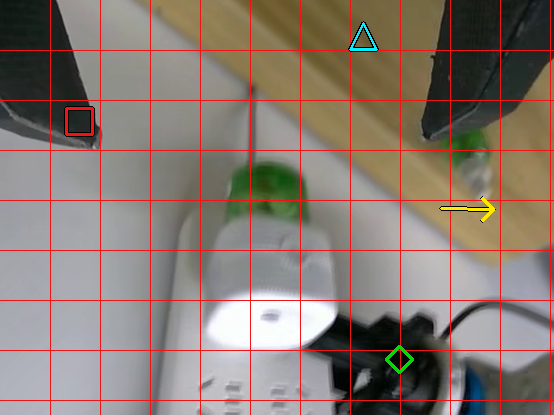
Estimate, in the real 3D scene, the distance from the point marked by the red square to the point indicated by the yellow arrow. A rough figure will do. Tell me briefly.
Just about 23 inches.
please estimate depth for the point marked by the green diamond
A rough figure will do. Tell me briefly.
Around 11 inches.
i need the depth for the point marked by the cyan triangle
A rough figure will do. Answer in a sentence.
The depth is 15 inches.
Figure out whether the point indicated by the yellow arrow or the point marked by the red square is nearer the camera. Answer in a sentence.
It looks like the point marked by the red square is nearer.
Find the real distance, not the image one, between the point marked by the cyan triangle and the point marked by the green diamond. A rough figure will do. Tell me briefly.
About 10 inches, straight-line.
